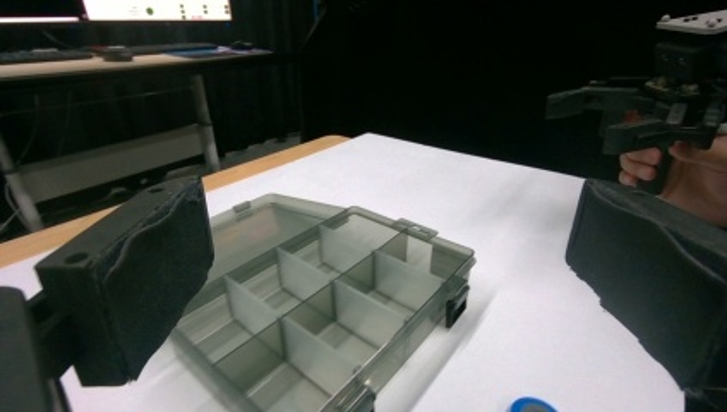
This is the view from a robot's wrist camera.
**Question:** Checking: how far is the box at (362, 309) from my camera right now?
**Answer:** About 25.9 cm

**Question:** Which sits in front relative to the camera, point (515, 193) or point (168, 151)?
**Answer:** Point (515, 193)

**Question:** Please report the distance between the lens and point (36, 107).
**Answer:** About 157.3 cm

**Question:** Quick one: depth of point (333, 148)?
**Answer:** About 67.3 cm

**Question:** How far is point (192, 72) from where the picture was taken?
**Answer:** About 124.4 cm

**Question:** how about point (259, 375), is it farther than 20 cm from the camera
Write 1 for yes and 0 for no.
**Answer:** 1

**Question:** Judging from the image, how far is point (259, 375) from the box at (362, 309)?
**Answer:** About 7.8 cm

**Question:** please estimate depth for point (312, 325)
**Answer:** About 26.7 cm

